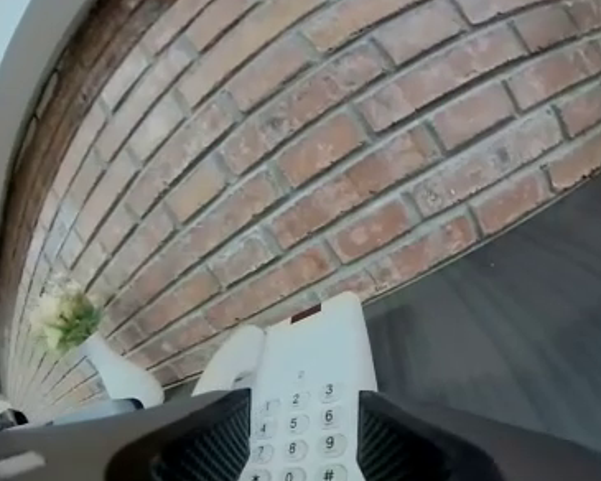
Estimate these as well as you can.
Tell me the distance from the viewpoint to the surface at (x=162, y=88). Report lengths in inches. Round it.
The depth is 13 inches.
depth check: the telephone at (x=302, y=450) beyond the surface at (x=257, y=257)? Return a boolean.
false
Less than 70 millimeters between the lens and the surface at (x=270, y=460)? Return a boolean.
false
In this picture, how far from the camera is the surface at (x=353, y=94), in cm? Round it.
Maybe 28 centimeters.
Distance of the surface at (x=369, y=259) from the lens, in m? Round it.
It's roughly 0.33 meters from the lens.
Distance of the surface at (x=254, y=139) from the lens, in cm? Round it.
I'd estimate 32 centimeters.
